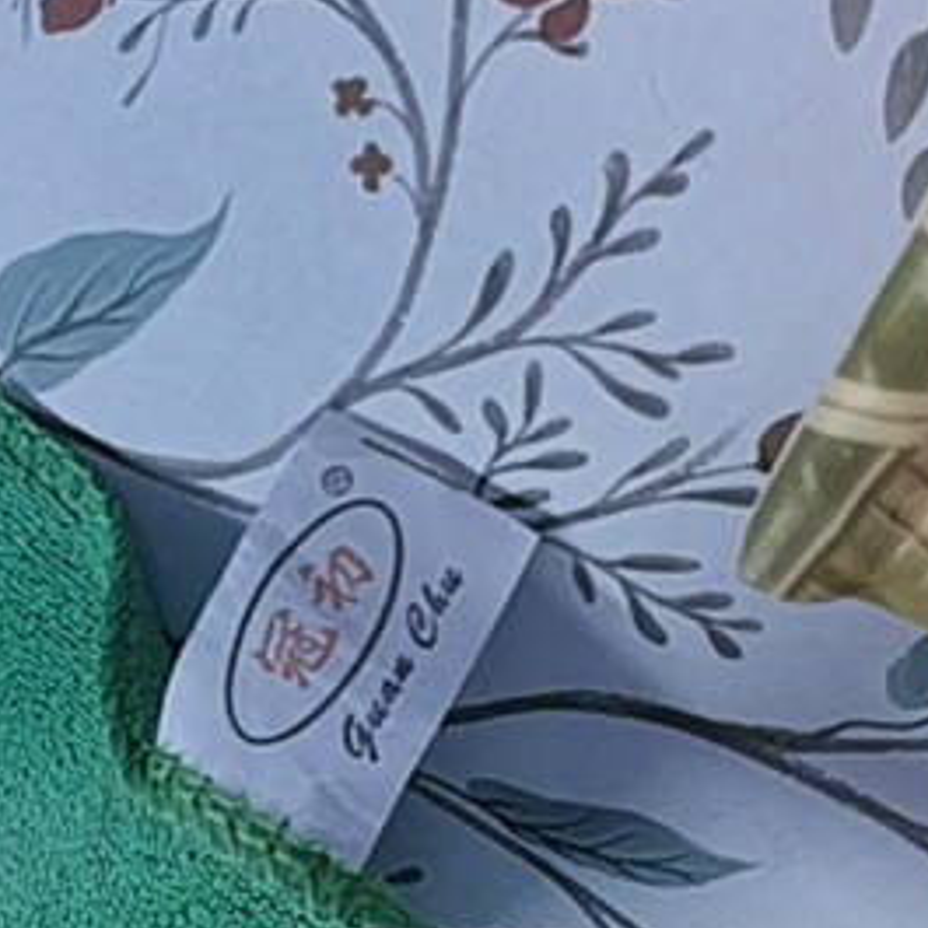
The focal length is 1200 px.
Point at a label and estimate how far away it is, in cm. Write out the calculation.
Pixel: (341, 642)
Endpoints: (246, 799), (430, 477)
Apparent size = sqrt((430 - 246)^2 + (799 - 477)^2) = 371 px
Real size: about 3.7 cm
Depth = focal length * real size / apparent size = 1200 * 3.7 / 371 = 12.0 cm
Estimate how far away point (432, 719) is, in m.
0.110
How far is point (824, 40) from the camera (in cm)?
9.5
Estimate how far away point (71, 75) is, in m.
0.118
